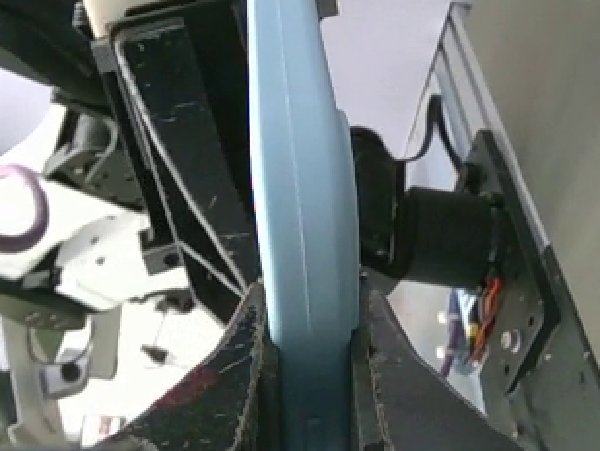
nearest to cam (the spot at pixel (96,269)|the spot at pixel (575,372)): The spot at pixel (575,372).
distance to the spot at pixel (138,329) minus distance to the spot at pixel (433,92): 22.1 centimetres.
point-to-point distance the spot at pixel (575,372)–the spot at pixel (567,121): 14.3 centimetres.
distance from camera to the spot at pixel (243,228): 22.4 centimetres.
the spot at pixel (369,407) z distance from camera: 8.8 centimetres.
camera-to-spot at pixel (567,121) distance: 42.6 centimetres.
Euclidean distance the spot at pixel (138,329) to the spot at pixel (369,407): 90.0 centimetres.
